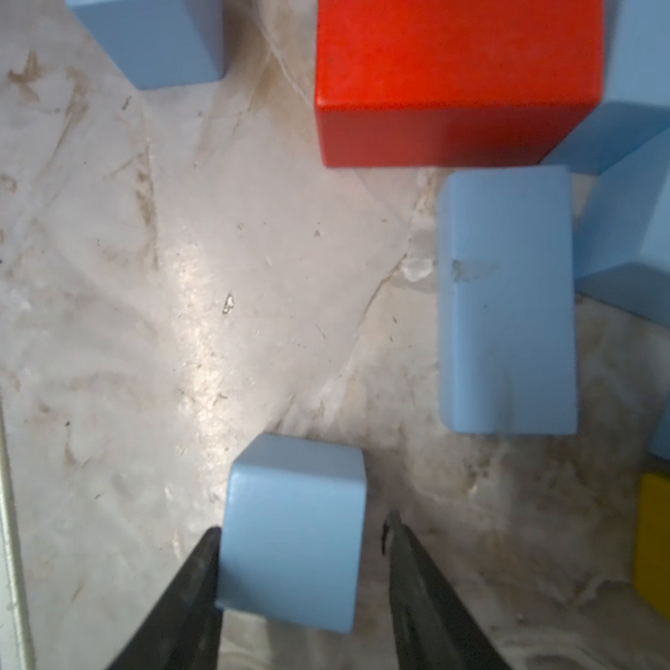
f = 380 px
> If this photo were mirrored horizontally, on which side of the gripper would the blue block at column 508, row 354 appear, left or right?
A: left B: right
A
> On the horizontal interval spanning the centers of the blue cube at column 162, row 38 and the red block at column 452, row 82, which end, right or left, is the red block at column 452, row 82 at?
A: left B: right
B
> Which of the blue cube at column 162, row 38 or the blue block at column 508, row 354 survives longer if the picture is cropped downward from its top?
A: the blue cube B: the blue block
B
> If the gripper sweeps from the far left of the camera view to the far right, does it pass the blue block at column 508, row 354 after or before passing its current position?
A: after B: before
A
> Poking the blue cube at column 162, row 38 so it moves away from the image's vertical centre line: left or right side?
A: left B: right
B
